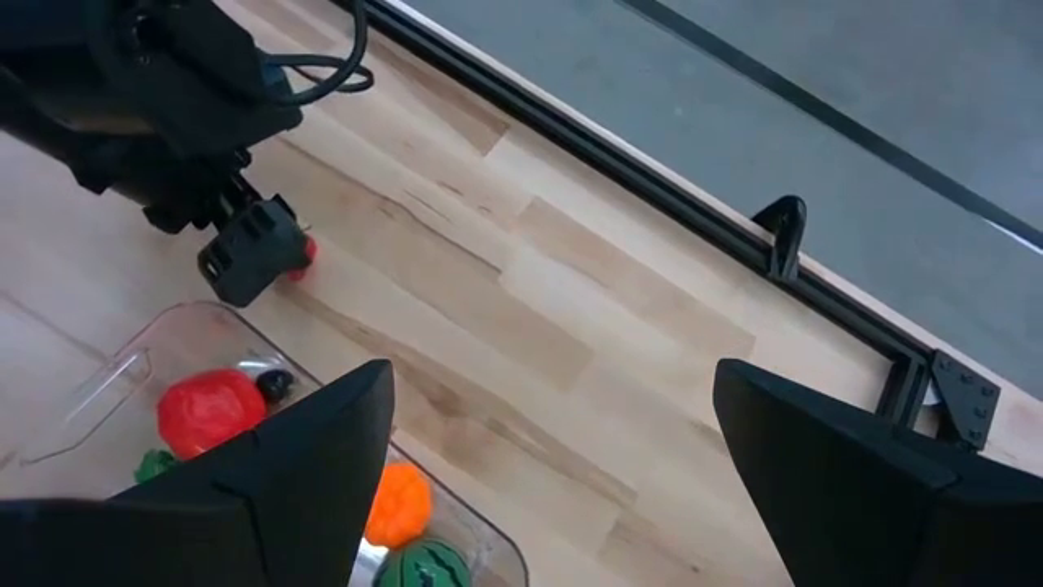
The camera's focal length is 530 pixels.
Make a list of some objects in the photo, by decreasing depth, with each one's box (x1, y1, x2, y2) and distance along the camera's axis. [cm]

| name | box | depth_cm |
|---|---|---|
| black olive | [256, 369, 295, 406] | 37.2 |
| clear plastic container | [0, 302, 528, 587] | 36.3 |
| orange toy pumpkin | [365, 463, 432, 549] | 33.8 |
| red toy tomato | [156, 369, 266, 460] | 32.5 |

